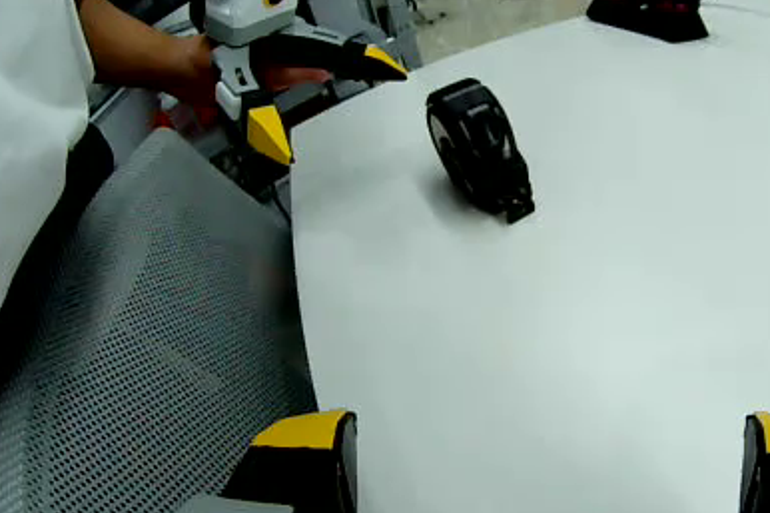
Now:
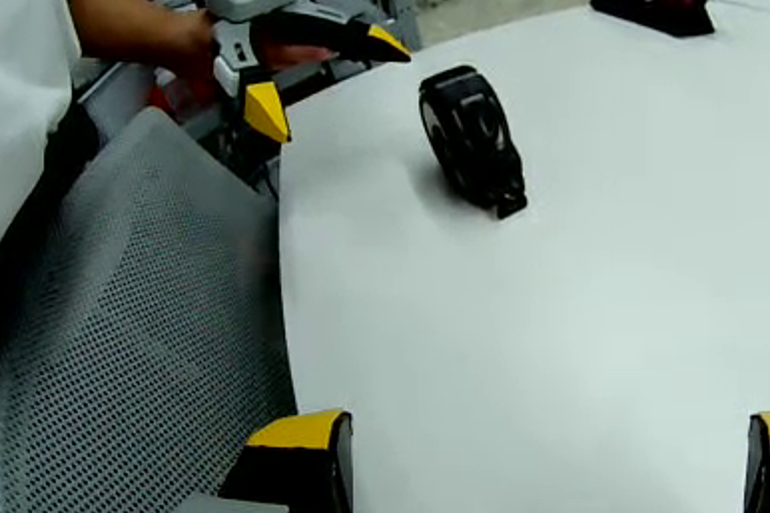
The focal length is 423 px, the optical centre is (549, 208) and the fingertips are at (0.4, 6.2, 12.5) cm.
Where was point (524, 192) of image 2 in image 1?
[531, 197]
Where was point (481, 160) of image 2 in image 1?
[489, 169]
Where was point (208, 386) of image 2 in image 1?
[231, 396]
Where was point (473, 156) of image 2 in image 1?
[481, 165]
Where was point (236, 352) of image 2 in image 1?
[257, 363]
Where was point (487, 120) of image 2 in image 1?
[493, 130]
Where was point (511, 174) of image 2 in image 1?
[518, 181]
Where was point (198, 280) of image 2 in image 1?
[216, 294]
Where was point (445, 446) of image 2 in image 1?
[455, 445]
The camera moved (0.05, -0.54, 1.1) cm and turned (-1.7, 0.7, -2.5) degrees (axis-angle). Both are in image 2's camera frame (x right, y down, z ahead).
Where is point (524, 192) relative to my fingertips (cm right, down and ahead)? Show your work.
Match in image 1: (531, 197)
Lens distortion: small
Corrected for the turn = (531, 197) rotated by (1.7, -0.7, 2.5) degrees = (527, 184)
Shift in y = 184 − 192 = -8 px, too small to triangulate
Depth by eye ≈ 28.7 cm
Right of the camera = (x − centre x) × depth / focal length = (524 − 549) × 28.7 / 423 = -1.7 cm
Down from the camera = (y − centre y) × depth / focal length = (192 − 208) × 28.7 / 423 = -1.1 cm
From the fingertips = (right, down, depth) − fingertips = (-1.7, -1.1, 28.7) − (0.4, 6.2, 12.5) = (-2.1, -7.3, 16.2) cm
Is that point where the fingertips would close? no
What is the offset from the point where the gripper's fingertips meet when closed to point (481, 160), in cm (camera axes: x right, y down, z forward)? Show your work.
Match in image 1: (489, 169)
Lens distortion: small
Corrected for the turn = (489, 169) rotated by (1.7, -0.7, 2.5) degrees = (486, 154)
Shift in y = 154 − 160 = -6 px, too small to triangulate
Depth by eye ≈ 27.4 cm
Right of the camera = (x − centre x) × depth / focal length = (481 − 549) × 27.4 / 423 = -4.4 cm
Down from the camera = (y − centre y) × depth / focal length = (160 − 208) × 27.4 / 423 = -3.1 cm
From the fingertips = (right, down, depth) − fingertips = (-4.4, -3.1, 27.4) − (0.4, 6.2, 12.5) = (-4.8, -9.3, 14.9) cm
Is that point where the fingertips would close? no
